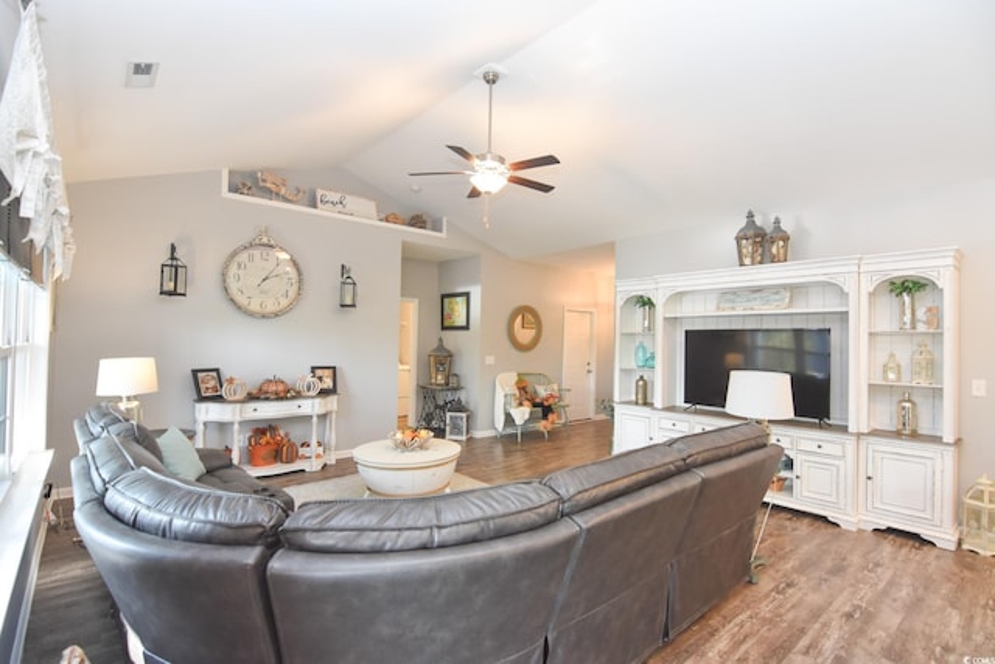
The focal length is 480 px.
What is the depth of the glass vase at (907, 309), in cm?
358.2
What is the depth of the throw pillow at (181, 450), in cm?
267.8
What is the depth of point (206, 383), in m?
4.52
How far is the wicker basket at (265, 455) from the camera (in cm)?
468.0
